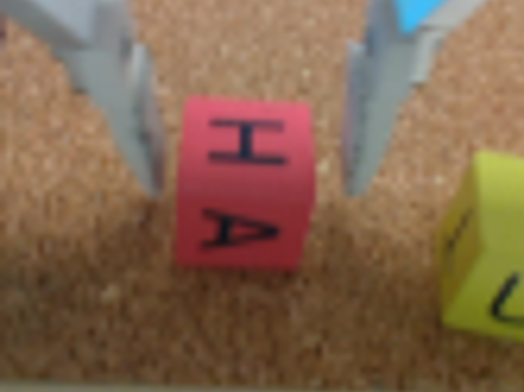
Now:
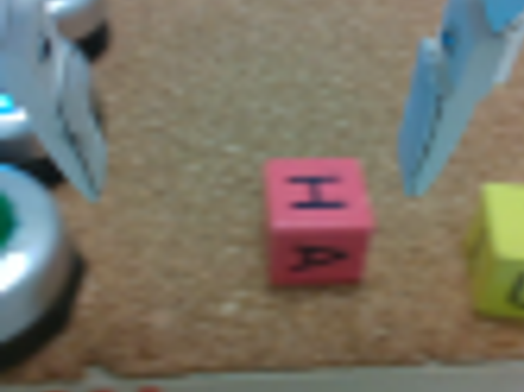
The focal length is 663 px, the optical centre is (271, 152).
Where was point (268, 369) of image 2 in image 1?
[151, 381]
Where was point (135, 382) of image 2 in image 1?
out of view
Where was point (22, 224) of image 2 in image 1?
out of view
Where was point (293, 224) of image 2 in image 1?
[205, 183]
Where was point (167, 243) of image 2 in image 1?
[44, 200]
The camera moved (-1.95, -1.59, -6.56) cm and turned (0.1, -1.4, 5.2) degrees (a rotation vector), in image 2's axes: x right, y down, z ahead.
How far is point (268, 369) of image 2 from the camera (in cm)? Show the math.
Same point in image 1: (151, 381)
Lens distortion: small
Corrected for the turn = (151, 381) rotated by (-0.1, 1.4, -5.2) degrees = (189, 391)
Shift in x = 189 - 268 = -79 px
Pixels from centre = 189 - 271 = -82 px
Depth = (focal length · move right - pixels from centre · move ahead) / shift = (663 · (-1.95) - (-82) · (-6.56)) / (-79) = (-1292.85 - 537.92) / (-79) = -1830.77 / (-79) = 23.2 cm
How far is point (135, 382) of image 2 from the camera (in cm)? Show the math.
Same point in image 1: out of view, so can't triangulate
Depth by eye ≈ 23.4 cm
